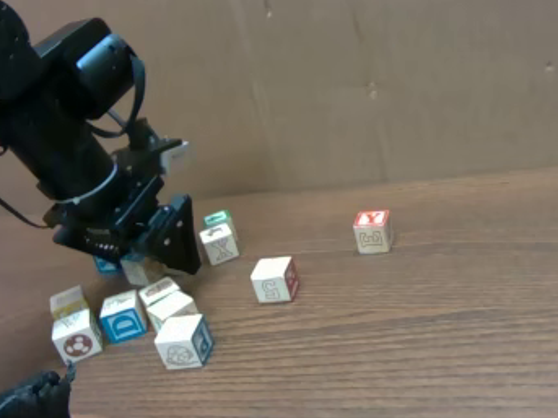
Teleop here, how wide is the hammer-print cube located at (122, 322) so I can set the jaws? Approximately 1.3 inches
For a 3 inches opening, is the small pale cube located at (184, 342) narrow enough? True or false? True
Quick one: depth of the hammer-print cube located at (122, 322)? Approximately 17.8 inches
Please determine how far apart the small pale cube located at (184, 342) and the hammer-print cube located at (122, 322) are. Approximately 3.7 inches
Tell me the distance from the viewpoint to the small pale cube located at (184, 342). Approximately 15.5 inches
